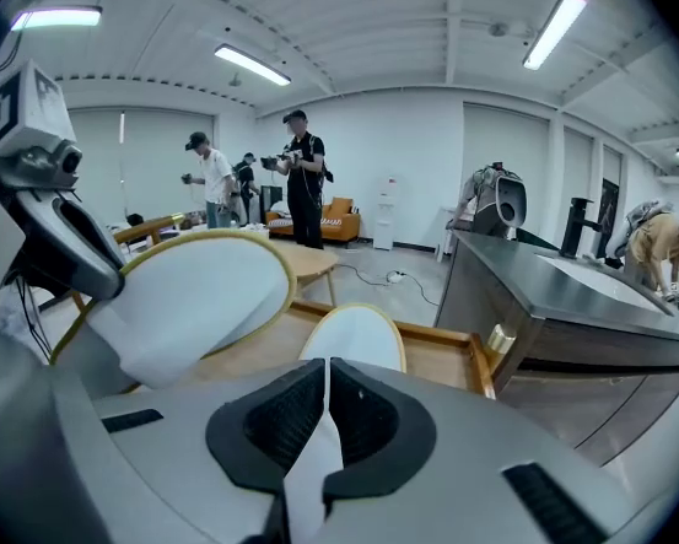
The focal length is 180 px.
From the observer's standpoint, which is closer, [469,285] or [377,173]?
[469,285]

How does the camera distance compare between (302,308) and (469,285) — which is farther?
(469,285)

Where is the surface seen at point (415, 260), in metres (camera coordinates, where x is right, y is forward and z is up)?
(1.048, 2.480, 0.152)

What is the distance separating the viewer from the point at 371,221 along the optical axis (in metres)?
3.14

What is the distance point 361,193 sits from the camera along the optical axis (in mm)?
3028

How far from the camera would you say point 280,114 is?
2.97 m

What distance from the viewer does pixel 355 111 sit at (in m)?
2.52

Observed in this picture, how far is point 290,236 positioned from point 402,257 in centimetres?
202.7

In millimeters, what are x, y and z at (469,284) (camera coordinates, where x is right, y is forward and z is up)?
(282, 361, -26)

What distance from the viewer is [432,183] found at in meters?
2.52

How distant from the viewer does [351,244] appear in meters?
3.11

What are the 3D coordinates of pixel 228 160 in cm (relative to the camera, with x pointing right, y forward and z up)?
(-211.6, 293.6, 218.6)

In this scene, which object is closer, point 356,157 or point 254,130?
point 356,157

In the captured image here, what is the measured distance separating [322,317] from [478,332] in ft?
0.87

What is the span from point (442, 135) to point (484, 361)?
323.0 centimetres

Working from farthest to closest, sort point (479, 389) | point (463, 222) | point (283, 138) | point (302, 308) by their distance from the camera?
1. point (283, 138)
2. point (463, 222)
3. point (302, 308)
4. point (479, 389)

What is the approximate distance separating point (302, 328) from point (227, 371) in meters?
0.10

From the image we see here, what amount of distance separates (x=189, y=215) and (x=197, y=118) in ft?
6.01

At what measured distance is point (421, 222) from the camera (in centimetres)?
278.9

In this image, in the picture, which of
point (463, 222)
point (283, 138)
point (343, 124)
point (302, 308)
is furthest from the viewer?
point (283, 138)

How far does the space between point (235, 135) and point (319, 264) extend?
3.75 metres

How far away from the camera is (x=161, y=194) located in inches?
86.07

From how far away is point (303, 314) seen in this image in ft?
0.85
